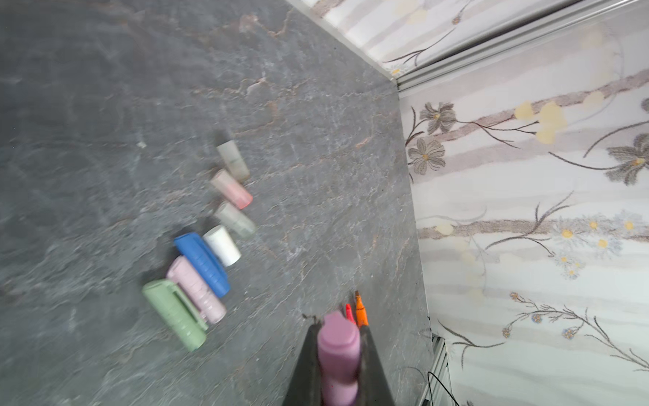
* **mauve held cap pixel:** (338,355)
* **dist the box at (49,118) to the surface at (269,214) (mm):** No box in this image.
